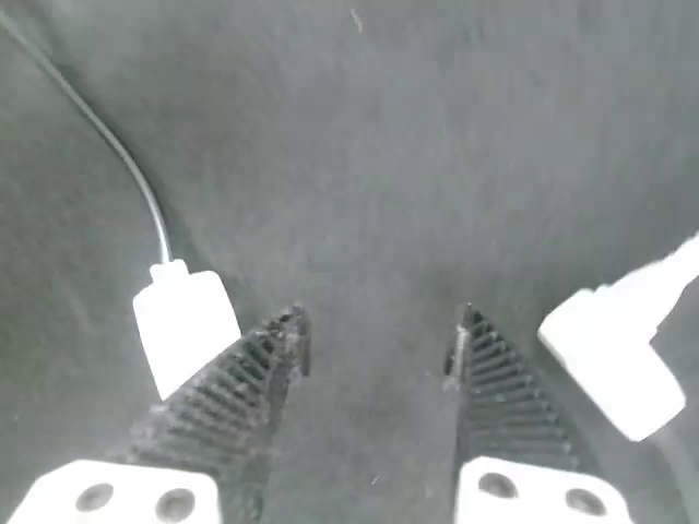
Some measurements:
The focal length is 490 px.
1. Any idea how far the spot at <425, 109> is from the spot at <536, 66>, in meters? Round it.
Somewhere around 0.04 m.
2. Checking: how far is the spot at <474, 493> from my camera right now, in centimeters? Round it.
Looks like 7 cm.
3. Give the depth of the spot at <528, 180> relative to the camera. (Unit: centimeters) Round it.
That's 17 cm.
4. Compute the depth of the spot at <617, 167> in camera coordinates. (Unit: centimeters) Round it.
I'd say 17 cm.
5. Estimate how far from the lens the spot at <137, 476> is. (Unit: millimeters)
It's about 73 mm away.
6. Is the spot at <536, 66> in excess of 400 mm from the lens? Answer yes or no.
No
